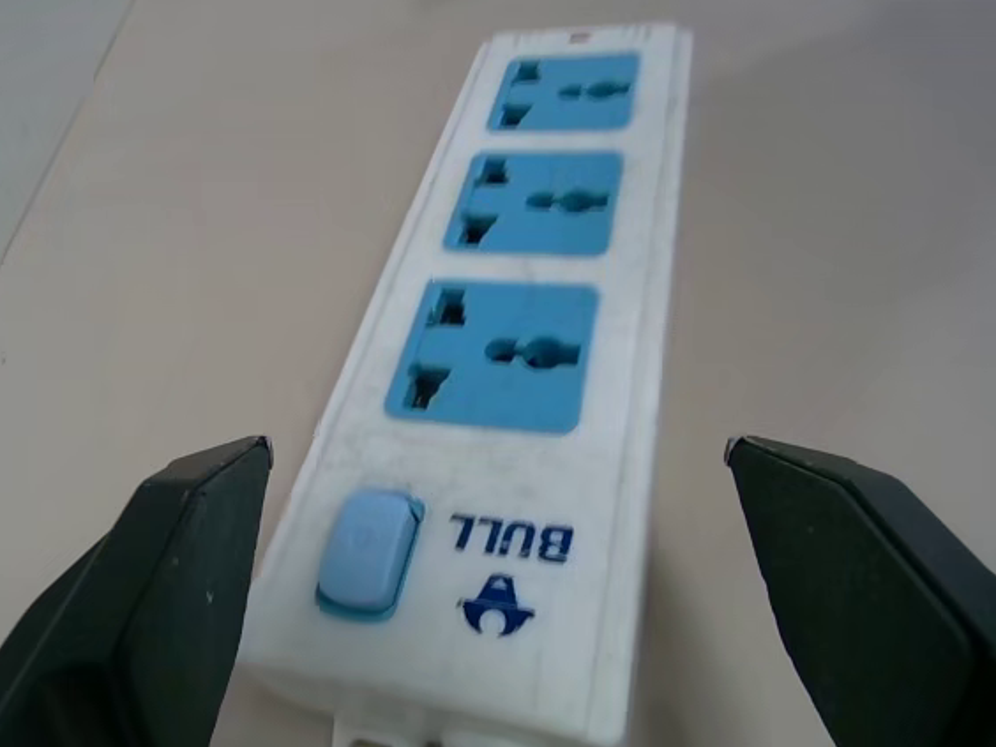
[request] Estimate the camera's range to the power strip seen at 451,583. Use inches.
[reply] 4.0
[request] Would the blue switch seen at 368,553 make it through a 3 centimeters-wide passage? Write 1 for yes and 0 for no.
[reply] 1
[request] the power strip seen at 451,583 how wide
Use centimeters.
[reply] 5.6
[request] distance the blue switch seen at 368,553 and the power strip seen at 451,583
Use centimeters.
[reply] 1.3
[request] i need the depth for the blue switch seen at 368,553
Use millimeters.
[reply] 103
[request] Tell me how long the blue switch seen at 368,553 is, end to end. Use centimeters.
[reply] 2.0
